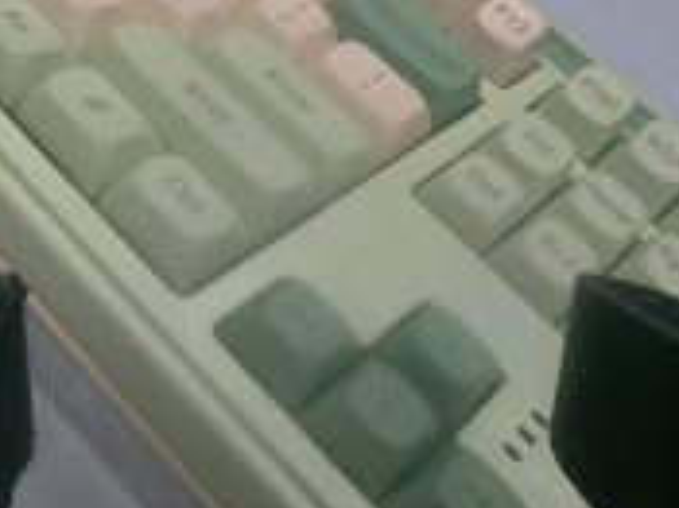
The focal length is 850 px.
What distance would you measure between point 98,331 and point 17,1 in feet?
0.215

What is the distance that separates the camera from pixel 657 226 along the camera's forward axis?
0.648ft

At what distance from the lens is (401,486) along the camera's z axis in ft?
0.429

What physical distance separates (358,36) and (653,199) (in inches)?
2.91

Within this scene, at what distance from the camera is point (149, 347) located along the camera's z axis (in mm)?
131

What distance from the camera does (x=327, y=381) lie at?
0.136m

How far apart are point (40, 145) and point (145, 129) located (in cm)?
1.9

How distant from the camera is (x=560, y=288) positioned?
0.167 meters

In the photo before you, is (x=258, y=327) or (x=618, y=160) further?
(x=618, y=160)

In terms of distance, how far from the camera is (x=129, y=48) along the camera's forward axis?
6.15 inches

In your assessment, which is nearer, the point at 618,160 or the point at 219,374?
the point at 219,374

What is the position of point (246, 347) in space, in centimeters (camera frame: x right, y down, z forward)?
(-1.5, 1.5, 13.4)

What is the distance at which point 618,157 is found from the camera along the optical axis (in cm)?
19.8

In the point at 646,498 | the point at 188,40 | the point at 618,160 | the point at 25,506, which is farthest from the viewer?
the point at 618,160

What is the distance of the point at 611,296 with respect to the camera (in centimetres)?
9.7

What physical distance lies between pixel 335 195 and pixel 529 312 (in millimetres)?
43

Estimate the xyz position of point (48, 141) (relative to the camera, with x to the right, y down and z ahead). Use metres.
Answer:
(-0.051, -0.020, 0.144)

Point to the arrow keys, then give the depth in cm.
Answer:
(378,405), 13.2 cm
